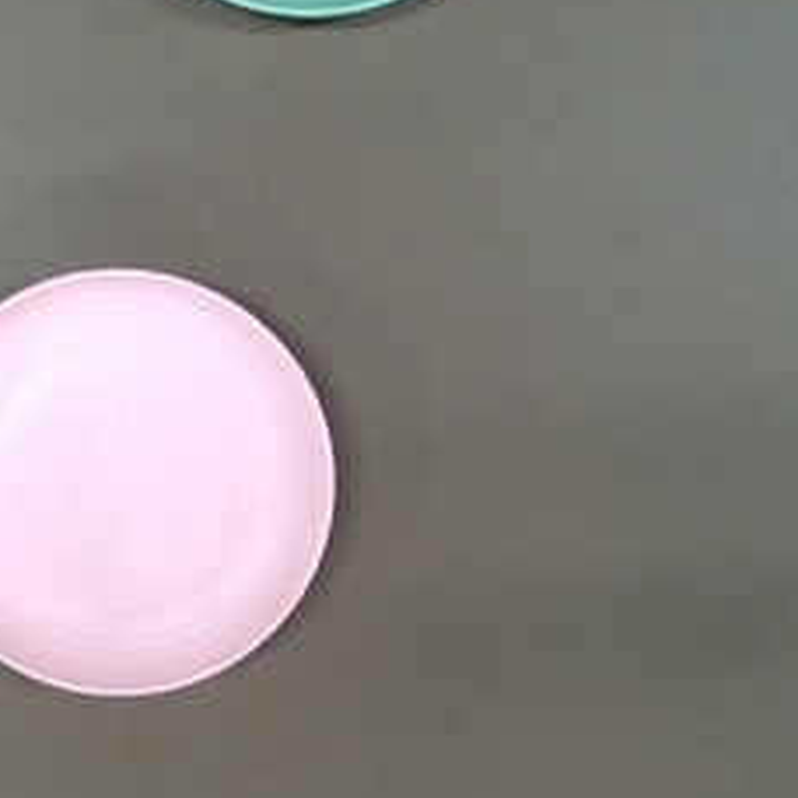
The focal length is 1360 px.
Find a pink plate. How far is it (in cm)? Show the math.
Position in the image: (117, 484)
Endpoints: (117, 271), (117, 694)
Size in the image = 694 - 271 = 423 px
True size ≈ 19.9 cm
Depth = focal length * true size / size in the image = 1360 * 19.9 / 423 = 64.0 cm
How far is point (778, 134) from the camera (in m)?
0.632
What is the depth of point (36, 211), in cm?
63.7
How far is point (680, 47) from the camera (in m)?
0.628
